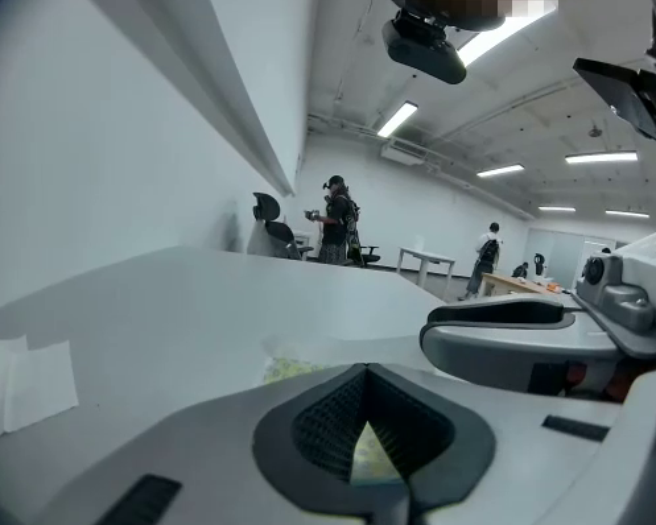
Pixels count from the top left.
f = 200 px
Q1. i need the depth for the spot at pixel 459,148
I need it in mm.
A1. 3899

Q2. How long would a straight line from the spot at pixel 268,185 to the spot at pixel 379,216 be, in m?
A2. 3.259

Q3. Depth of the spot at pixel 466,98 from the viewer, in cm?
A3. 216.8

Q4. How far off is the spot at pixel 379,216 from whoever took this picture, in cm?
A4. 492.2

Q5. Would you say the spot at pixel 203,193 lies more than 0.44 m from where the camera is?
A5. yes

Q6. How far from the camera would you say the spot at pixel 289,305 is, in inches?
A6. 17.1

